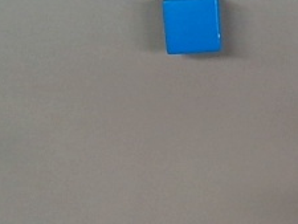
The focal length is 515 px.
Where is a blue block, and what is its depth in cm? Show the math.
Pixel: (192, 24)
Edge pixels: (163, 28), (221, 24)
Apparent span = √((221 - 163)² + (28 - 24)²) = 58 px
True span ≈ 5.3 cm
Depth = focal length × true span / apparent span = 515 × 5.3 / 58 = 47.1 cm
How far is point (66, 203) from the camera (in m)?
0.578
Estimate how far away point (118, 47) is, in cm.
51.5
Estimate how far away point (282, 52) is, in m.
0.514
